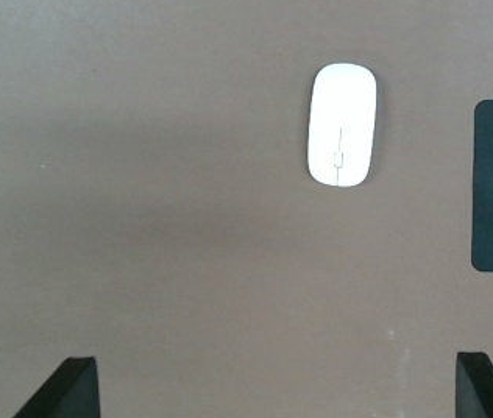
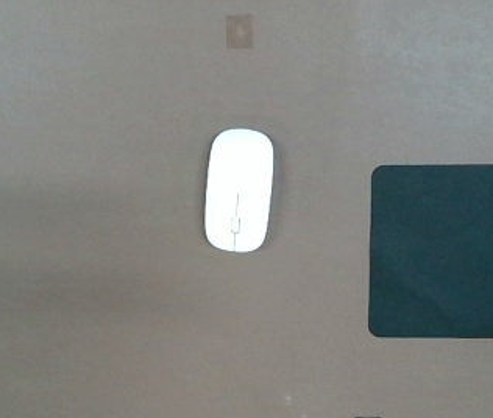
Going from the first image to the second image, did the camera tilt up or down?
Up.

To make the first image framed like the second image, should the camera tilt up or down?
Up.

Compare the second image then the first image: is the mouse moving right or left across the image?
Right.

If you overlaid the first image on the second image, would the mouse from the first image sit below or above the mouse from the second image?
Above.

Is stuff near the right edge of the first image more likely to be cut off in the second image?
No.

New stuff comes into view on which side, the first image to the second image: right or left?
Right.

